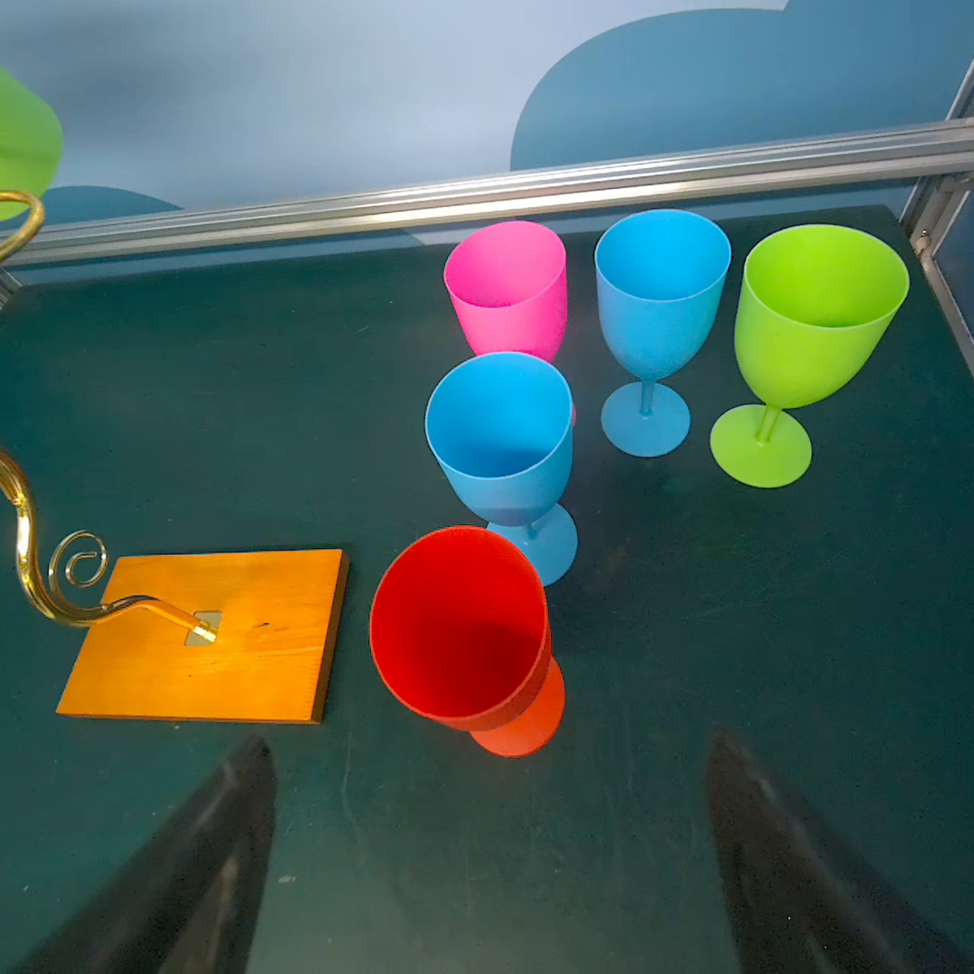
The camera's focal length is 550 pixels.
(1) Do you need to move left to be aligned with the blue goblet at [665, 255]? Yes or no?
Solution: no
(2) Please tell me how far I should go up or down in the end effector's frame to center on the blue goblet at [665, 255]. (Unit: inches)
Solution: up 1.0 inches
